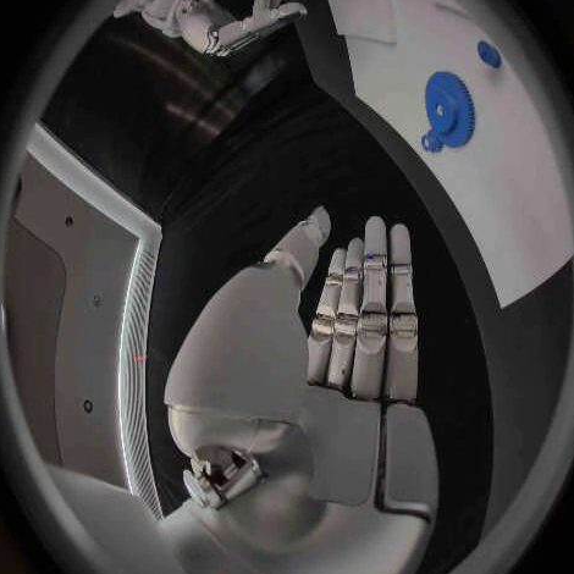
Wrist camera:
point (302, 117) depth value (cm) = 90.3
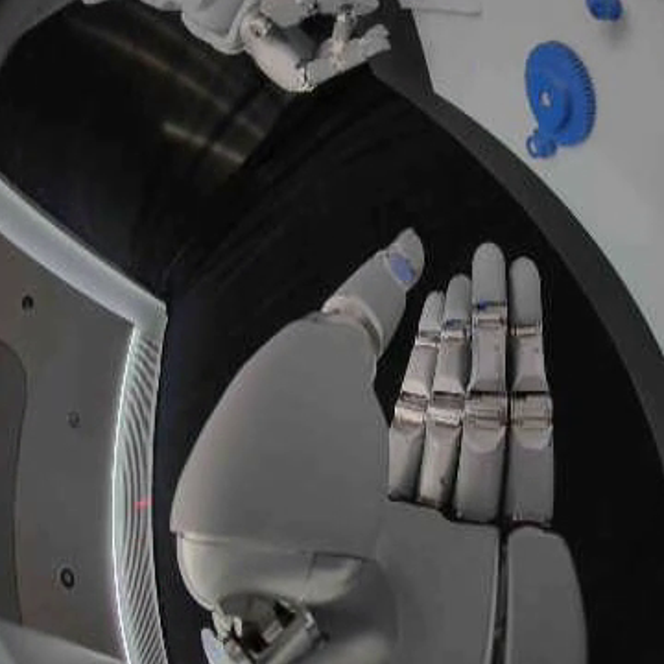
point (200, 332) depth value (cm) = 137.0
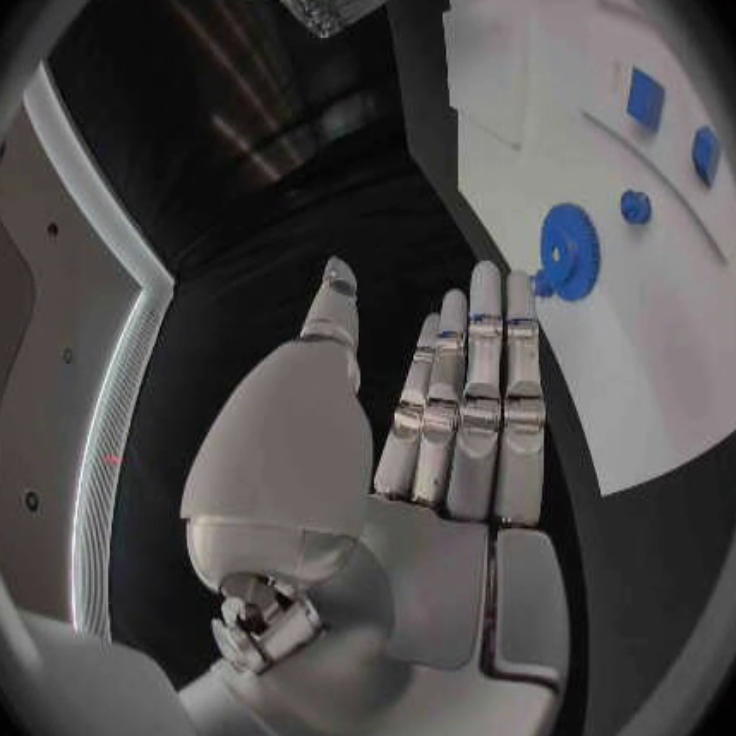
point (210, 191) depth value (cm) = 107.0
